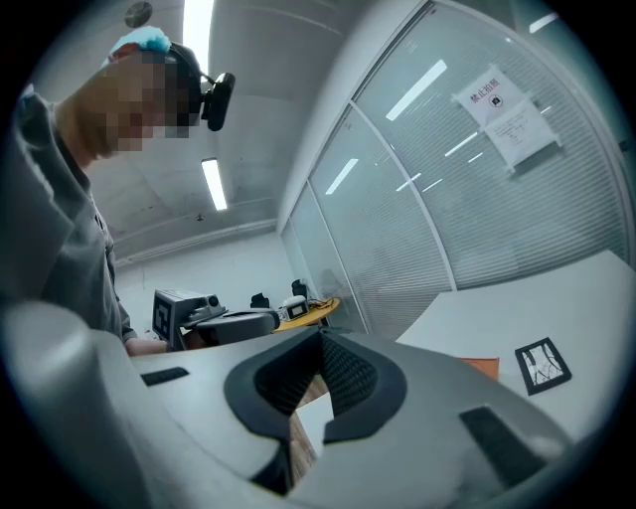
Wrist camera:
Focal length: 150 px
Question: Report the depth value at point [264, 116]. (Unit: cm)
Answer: 174.1 cm.

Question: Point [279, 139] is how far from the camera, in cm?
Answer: 216.0 cm.

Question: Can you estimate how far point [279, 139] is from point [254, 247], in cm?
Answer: 247.1 cm.

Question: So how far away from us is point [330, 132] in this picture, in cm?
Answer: 124.1 cm.

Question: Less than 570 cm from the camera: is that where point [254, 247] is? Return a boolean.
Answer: True

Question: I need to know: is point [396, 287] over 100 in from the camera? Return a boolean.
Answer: False

